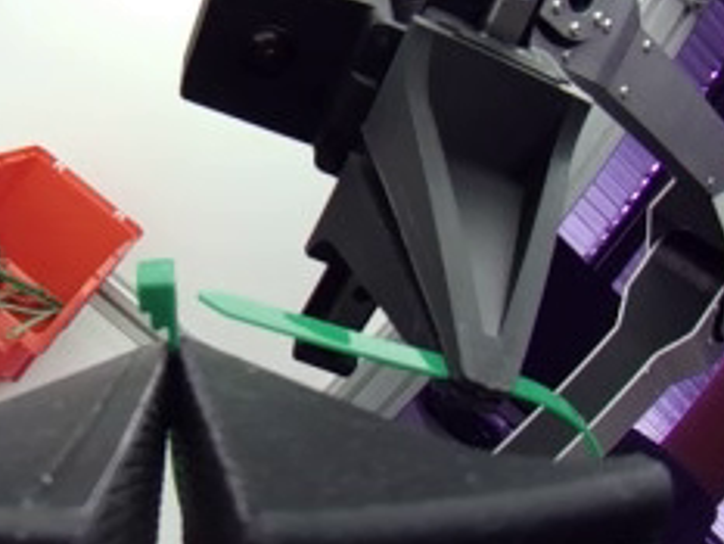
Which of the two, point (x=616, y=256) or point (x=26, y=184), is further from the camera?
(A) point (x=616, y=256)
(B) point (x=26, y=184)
A
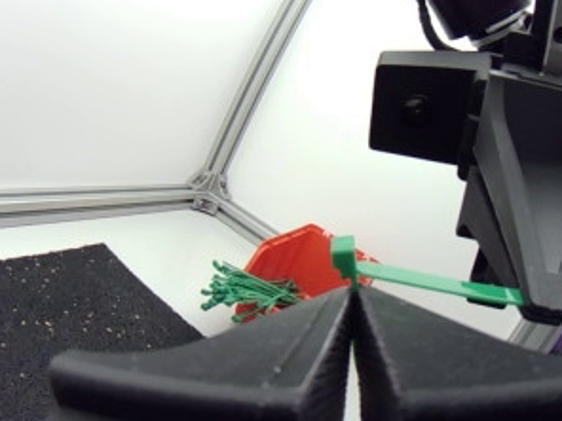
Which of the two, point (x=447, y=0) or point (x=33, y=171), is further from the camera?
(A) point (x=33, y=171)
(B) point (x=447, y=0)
A
